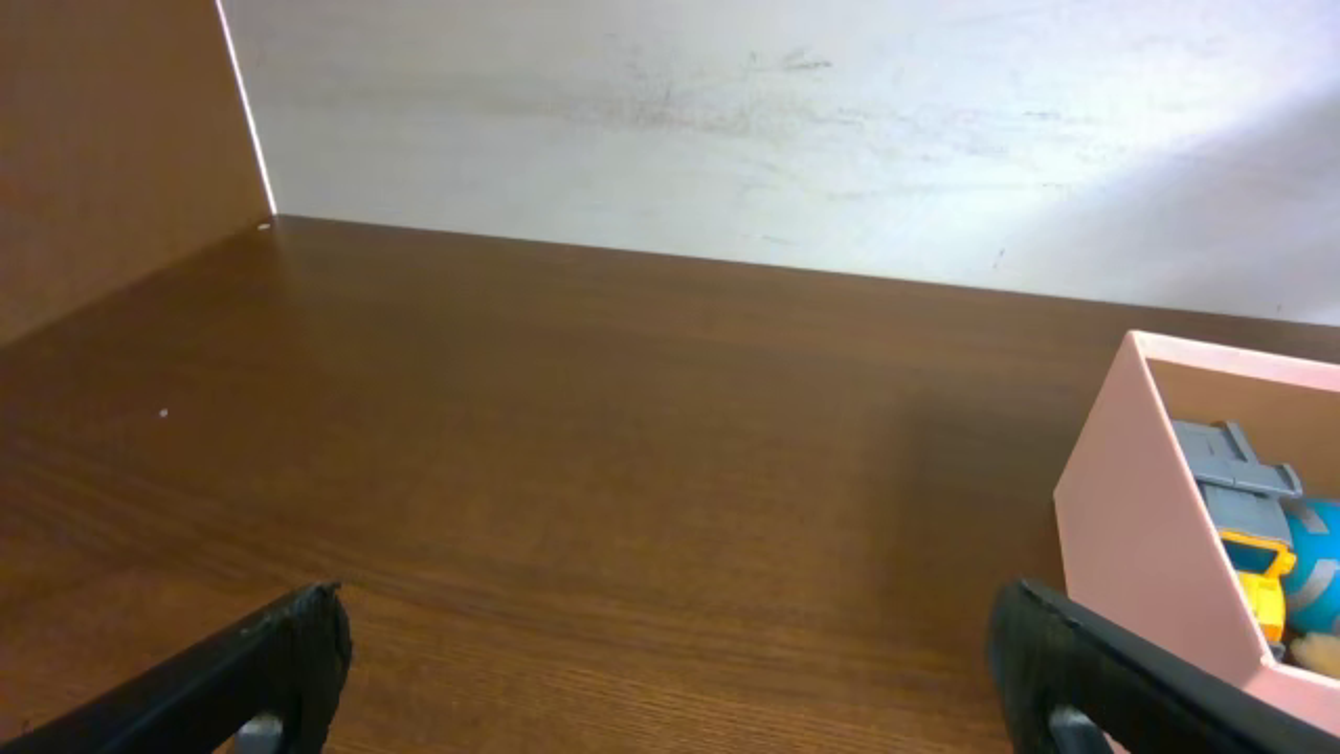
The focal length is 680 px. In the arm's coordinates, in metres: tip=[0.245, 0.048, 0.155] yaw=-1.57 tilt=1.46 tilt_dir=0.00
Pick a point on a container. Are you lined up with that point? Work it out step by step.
Container: pixel (1163, 514)
Where the gripper would land if lowered straight down: below the picture
Offset right in the picture ~ 0.178 m
Offset up in the picture ~ 0.117 m
Picture right, in the arm's axes = (cos(yaw), sin(yaw)) = (cos(-1.57), sin(-1.57)) = (0.001, -1.000)
Picture up, in the arm's axes = (-sin(yaw), cos(yaw)) = (1.000, 0.001)
Move = offset right * picture right + offset up * picture up = 0.178 * (0.001, -1.000) + 0.117 * (1.000, 0.001) = (0.117, -0.178) m
Target = tip + move = (0.245, 0.048) + (0.117, -0.178) = (0.362, -0.130) m
Distance to move = sqrt(0.117**2 + (-0.178)**2) = 0.213 m
Lined up (within 0.02 m)? 0.213 >= 0.02, so no
